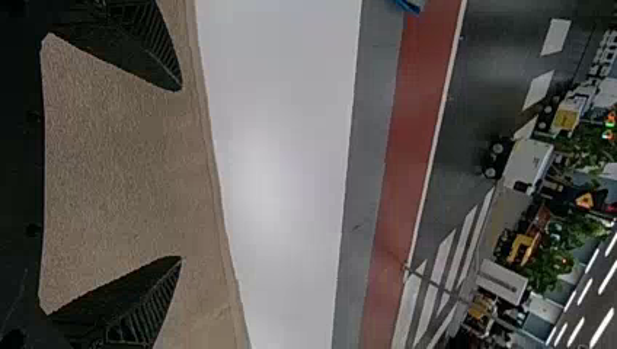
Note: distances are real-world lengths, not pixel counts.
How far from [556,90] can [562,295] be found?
9242mm

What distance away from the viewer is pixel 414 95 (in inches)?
92.58

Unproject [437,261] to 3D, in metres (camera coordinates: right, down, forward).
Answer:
(1.878, 1.285, 4.587)

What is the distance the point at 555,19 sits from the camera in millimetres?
5163

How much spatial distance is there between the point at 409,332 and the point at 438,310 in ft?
4.627

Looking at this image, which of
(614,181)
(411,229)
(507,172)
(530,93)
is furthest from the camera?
(614,181)

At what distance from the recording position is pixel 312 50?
0.361 metres

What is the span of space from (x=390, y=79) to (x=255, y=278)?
187.1 cm

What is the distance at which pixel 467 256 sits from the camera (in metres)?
6.263

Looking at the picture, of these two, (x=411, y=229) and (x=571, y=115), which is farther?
(x=571, y=115)

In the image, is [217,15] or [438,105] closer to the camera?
[217,15]

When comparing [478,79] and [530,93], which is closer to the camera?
[478,79]

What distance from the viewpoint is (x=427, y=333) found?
581.4 cm

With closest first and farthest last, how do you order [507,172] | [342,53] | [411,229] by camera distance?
[342,53] < [411,229] < [507,172]

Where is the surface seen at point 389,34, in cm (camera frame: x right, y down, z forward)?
(47.3, -81.8, 184.4)

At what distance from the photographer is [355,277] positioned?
2633 millimetres

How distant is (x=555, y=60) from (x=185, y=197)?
8.265 metres

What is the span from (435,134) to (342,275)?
1.548m

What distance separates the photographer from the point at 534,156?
426.1 centimetres

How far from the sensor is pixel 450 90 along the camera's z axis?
9.355ft

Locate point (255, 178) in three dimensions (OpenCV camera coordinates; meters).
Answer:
(-0.062, 0.006, 0.365)

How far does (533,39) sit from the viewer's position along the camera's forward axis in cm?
454.5

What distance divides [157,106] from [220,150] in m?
0.075
